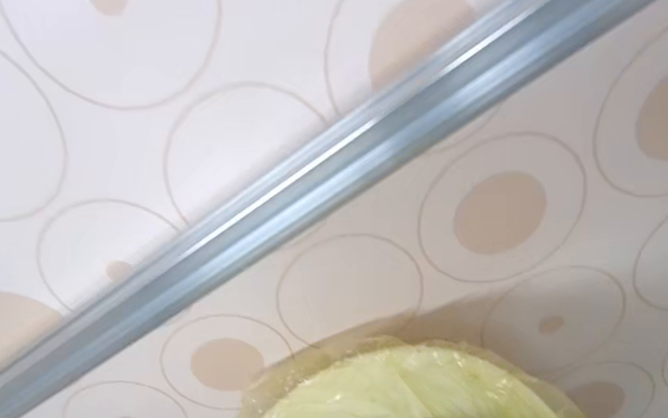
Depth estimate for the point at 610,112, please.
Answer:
325 millimeters
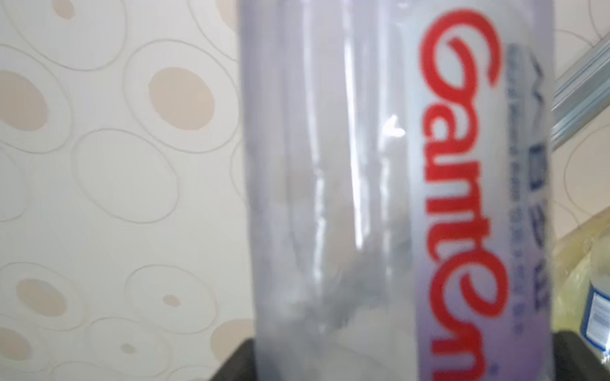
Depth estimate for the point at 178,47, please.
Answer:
405 millimeters
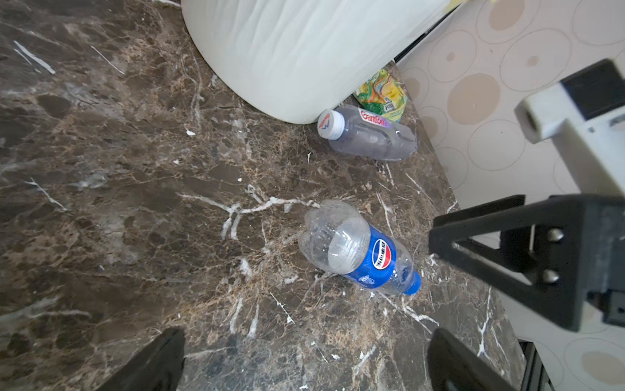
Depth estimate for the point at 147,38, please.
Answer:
224 millimeters
